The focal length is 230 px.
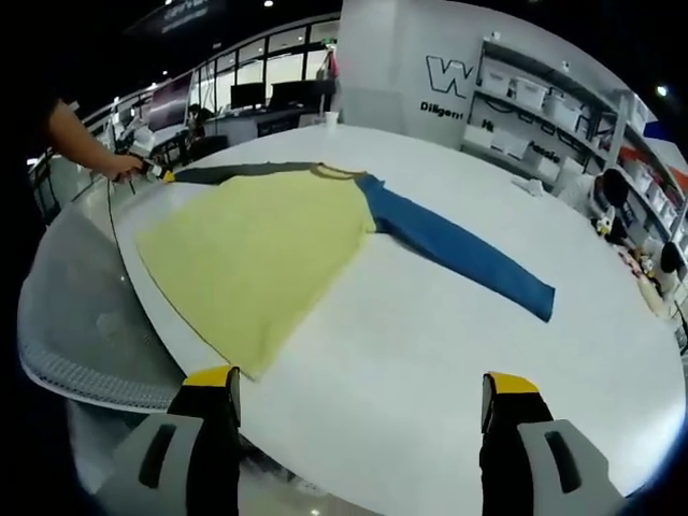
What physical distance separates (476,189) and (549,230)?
0.24 metres

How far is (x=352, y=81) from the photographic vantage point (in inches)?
80.43

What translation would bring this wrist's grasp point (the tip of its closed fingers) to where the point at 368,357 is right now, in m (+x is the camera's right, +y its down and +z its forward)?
(0.000, 0.023, 0.061)

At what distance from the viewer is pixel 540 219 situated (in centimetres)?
47.0

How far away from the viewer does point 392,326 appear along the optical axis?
214mm

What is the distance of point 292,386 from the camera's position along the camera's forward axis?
0.16 meters

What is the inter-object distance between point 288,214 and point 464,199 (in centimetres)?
38.3

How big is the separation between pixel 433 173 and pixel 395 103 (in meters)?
1.05

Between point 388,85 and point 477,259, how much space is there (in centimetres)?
272.7

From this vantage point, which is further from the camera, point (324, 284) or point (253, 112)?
point (253, 112)

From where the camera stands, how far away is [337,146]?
26.88 inches

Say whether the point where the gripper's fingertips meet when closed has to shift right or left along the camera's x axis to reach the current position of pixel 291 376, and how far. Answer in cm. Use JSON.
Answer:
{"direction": "left", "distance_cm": 6.4}

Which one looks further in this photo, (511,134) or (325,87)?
(325,87)

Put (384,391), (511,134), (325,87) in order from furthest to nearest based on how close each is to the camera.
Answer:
(325,87), (511,134), (384,391)

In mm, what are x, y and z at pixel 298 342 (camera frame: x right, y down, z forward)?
(-52, 67, 192)

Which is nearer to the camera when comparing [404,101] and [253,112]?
[253,112]

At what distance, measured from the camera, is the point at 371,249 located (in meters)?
0.29

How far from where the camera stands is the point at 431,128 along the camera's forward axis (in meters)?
2.18

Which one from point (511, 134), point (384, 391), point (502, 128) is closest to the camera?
point (384, 391)

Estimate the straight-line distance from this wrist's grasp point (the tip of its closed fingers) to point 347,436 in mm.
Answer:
73

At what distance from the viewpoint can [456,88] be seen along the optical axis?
1.75 meters

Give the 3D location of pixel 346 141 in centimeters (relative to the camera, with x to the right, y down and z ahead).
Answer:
(-3.4, -47.4, 75.5)

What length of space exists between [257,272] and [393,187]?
0.34 metres

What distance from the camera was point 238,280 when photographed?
235mm

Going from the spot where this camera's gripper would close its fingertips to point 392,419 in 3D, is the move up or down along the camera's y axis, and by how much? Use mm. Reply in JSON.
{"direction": "down", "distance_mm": 63}

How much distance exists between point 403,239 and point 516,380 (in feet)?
0.83

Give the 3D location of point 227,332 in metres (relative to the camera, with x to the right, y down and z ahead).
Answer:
(-0.123, 0.062, 0.187)
